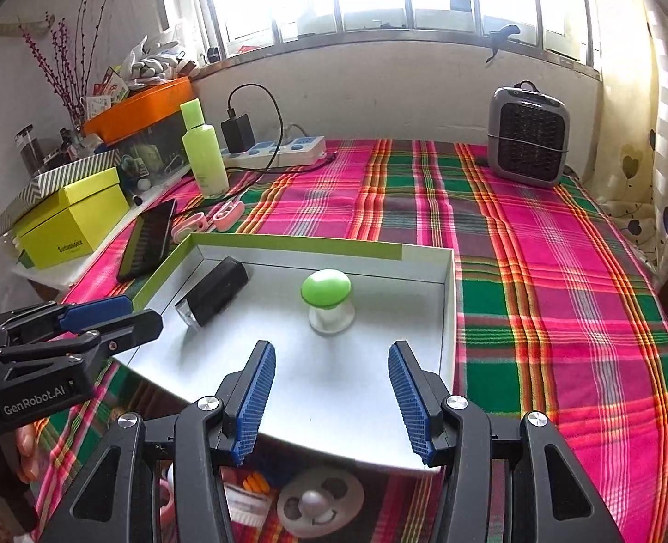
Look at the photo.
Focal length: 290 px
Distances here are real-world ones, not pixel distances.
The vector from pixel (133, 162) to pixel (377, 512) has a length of 0.72 meters.
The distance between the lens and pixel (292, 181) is 0.39 meters.
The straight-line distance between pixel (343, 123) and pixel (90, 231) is 0.54 meters.
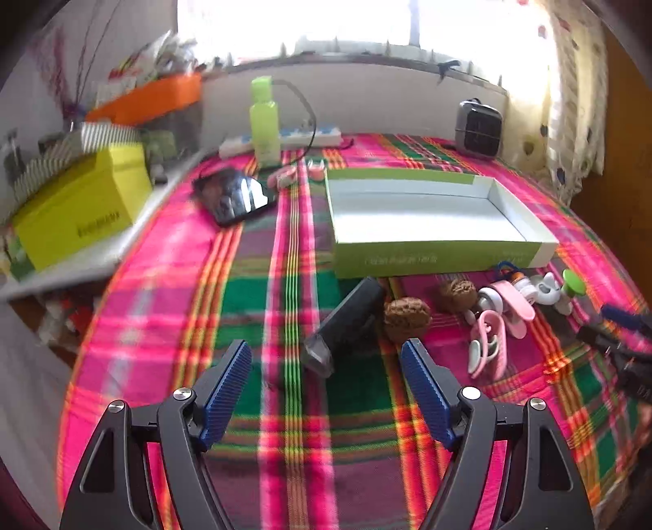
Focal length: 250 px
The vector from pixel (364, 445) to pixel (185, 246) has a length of 0.25 meters.
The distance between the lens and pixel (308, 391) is 0.14 meters.
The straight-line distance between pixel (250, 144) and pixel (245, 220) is 0.28 meters.
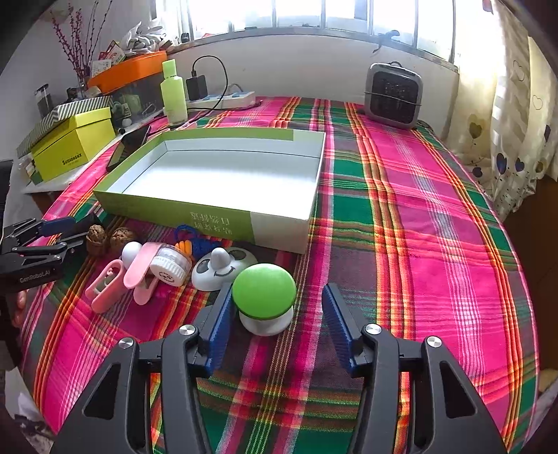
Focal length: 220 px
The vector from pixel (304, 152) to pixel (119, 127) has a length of 0.63 meters.
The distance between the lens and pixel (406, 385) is 0.09 meters.
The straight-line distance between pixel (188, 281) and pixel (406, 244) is 0.18 meters.
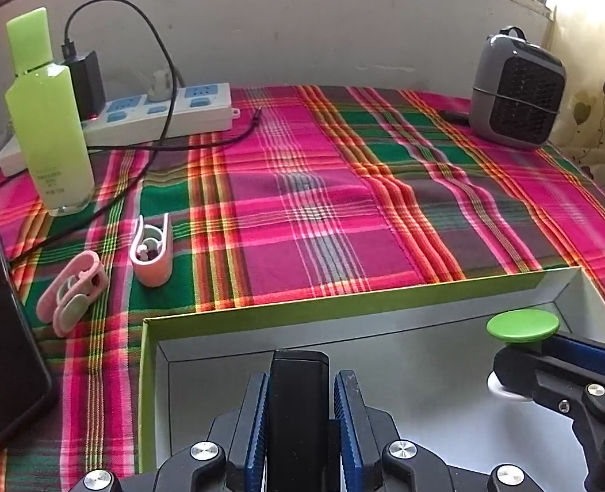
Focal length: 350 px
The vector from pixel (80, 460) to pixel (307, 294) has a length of 0.14 meters.
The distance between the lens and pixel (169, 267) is 0.19 meters.
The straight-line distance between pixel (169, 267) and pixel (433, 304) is 0.14 meters.
